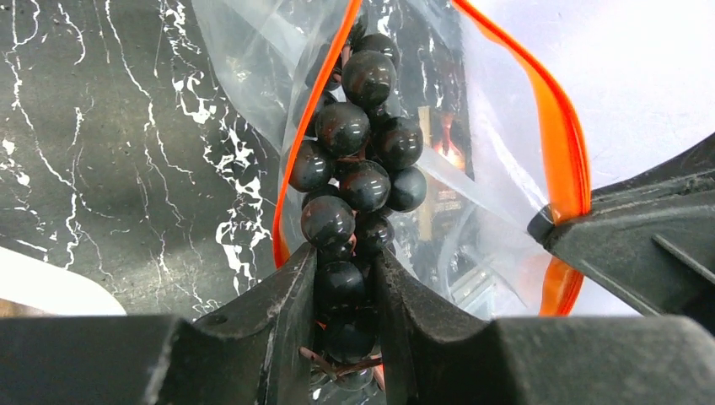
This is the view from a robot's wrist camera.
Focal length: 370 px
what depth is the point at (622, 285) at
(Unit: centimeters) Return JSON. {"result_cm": 13.1}
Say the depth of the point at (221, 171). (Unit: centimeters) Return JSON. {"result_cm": 33.9}
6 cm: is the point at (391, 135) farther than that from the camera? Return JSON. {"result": true}
